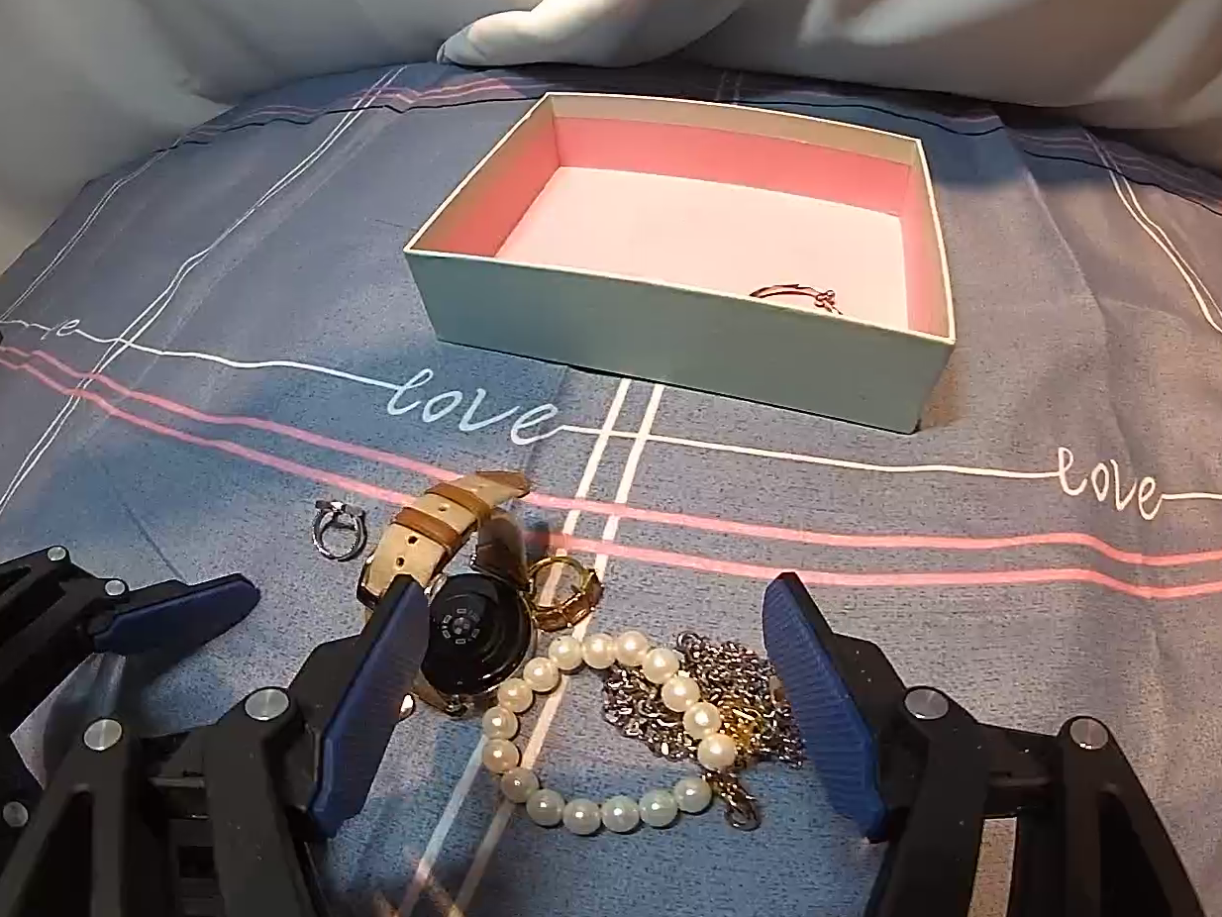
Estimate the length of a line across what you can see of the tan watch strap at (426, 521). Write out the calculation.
Physical span ~ 1.6 cm
Edge pixels: (411, 504), (455, 553)
Span in pixels = sqrt((455 - 411)**2 + (553 - 504)**2) = 66 px
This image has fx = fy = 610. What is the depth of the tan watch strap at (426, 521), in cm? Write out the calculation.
Distance from the camera = focal length * physical span / span in pixels = 610 * 1.6 / 66 = 14.8 cm
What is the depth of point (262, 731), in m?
0.065
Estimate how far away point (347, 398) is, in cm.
23.1
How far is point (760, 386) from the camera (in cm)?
21.0
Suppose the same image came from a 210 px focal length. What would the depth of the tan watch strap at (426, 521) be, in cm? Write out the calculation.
Distance from the camera = focal length * physical span / span in pixels = 210 * 1.6 / 66 = 5.1 cm
